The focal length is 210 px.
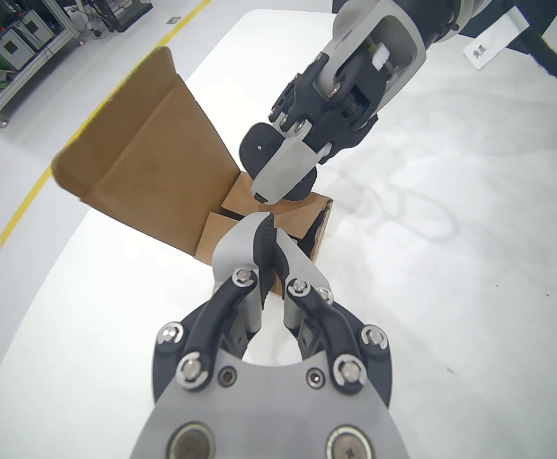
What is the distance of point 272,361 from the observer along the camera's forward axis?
198 mm

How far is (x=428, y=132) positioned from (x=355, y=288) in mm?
223

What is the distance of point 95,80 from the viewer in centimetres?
154.5

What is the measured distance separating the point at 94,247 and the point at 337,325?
1.064 feet

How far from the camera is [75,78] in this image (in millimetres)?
1613

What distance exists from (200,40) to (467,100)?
198.5 cm

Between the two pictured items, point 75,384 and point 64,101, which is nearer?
point 75,384

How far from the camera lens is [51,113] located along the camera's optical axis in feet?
4.910

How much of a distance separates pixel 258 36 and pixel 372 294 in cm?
47.4

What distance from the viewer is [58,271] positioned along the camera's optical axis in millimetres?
261

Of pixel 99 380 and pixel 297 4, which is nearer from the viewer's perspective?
pixel 99 380

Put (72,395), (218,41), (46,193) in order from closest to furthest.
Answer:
(72,395), (46,193), (218,41)

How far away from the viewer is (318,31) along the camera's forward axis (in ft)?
1.150

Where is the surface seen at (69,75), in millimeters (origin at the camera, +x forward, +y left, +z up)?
(1655, 1804, 1395)

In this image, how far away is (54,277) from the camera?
0.852 ft

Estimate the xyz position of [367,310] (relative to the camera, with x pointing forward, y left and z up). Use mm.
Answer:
(200, -93, -77)

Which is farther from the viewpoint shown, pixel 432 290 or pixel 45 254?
pixel 45 254

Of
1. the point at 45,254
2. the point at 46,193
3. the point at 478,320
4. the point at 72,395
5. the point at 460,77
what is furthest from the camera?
the point at 46,193

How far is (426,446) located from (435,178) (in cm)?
26.4

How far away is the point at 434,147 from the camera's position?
0.246 meters

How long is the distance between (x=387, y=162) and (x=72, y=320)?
17.03 inches

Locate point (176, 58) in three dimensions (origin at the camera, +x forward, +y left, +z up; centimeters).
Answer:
(147.9, 71.0, 129.9)

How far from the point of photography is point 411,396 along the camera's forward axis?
17.1 centimetres
